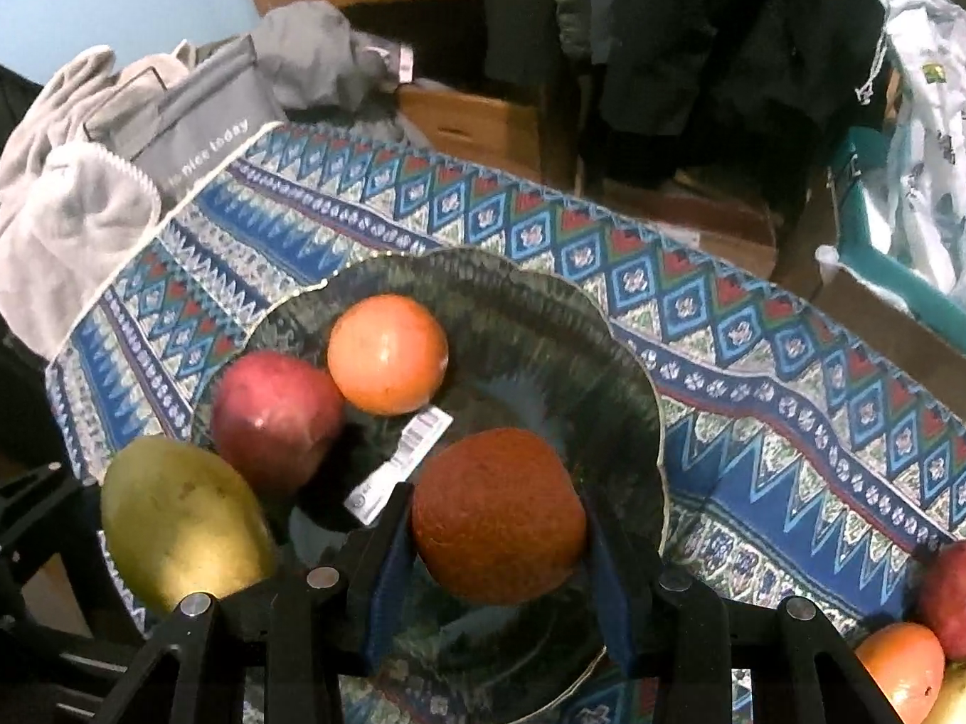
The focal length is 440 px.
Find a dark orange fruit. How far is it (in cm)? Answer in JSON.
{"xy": [500, 518], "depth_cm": 9.2}
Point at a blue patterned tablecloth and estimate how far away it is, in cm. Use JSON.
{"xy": [802, 468], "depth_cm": 17.0}
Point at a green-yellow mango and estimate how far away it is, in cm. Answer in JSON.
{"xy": [183, 525], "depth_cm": 10.4}
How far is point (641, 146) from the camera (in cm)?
59.5
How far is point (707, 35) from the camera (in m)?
0.30
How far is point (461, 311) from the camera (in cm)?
25.9
